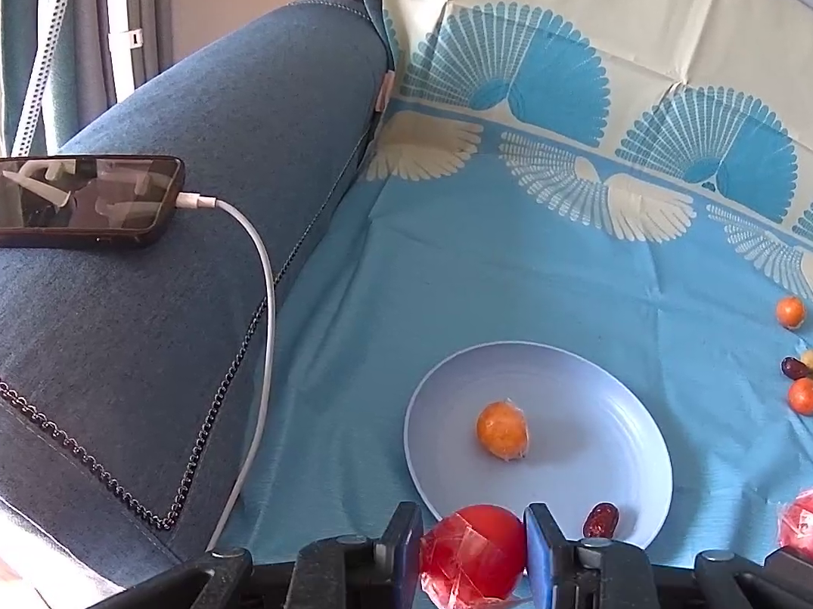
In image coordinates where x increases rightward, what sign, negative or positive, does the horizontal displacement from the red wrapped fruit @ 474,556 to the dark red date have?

positive

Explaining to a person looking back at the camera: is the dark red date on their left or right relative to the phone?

left

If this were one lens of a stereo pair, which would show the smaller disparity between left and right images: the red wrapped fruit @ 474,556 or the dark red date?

the dark red date

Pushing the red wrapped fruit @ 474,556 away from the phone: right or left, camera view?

right

